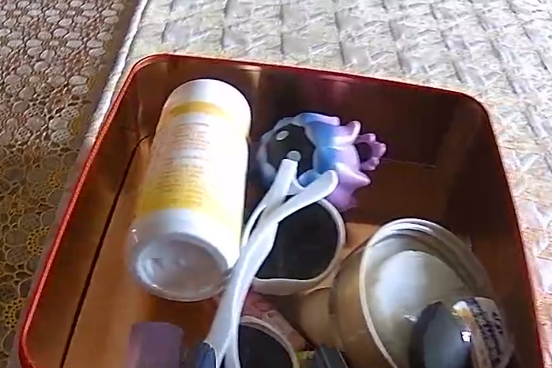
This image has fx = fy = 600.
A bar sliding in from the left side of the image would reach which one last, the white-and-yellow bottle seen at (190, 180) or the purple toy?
the purple toy
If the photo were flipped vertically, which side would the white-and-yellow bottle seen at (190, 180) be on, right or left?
left
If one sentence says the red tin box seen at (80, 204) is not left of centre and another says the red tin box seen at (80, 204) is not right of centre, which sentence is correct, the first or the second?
the second
